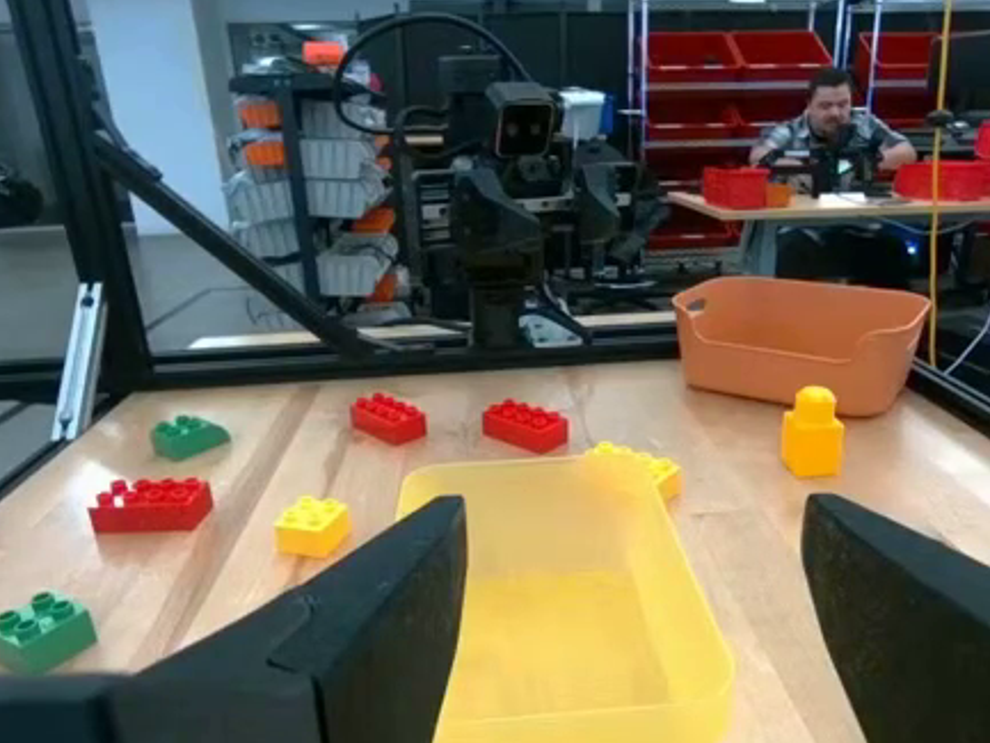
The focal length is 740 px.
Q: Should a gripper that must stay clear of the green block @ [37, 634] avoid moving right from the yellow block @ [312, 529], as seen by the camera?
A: no
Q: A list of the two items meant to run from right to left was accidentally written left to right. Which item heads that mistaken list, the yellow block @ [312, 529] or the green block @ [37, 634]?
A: the green block
